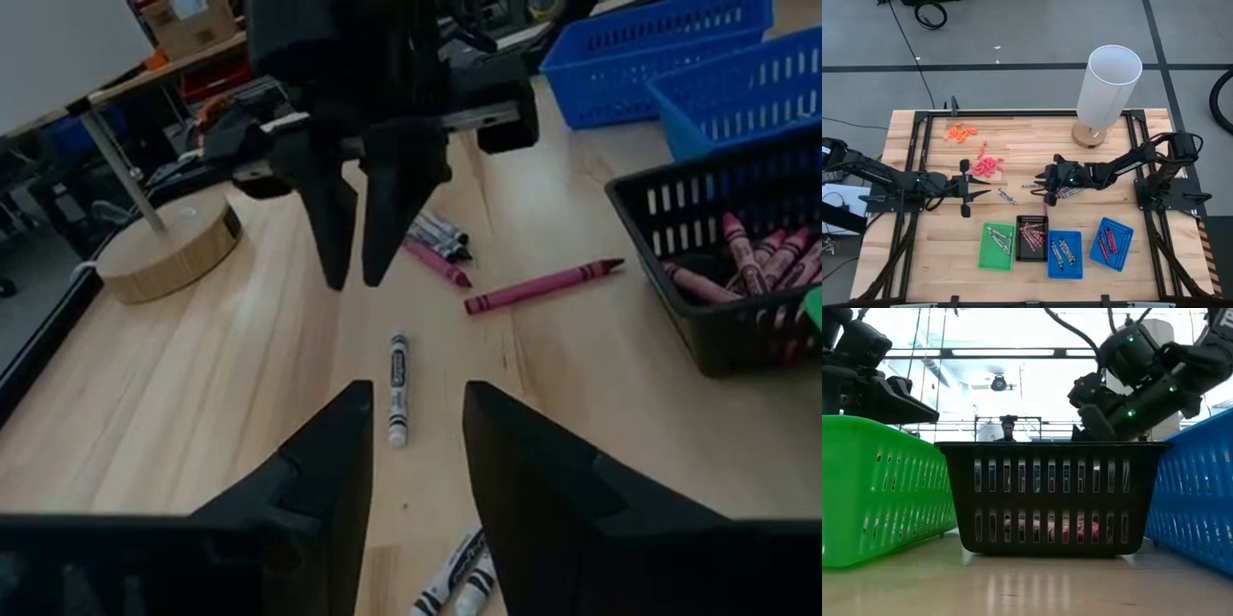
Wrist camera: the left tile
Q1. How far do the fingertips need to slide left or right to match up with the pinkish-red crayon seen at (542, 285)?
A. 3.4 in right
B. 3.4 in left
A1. A

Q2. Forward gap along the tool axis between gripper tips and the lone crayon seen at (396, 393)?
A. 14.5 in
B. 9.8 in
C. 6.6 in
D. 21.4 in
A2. C

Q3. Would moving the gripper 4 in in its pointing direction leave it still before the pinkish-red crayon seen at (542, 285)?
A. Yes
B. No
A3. A

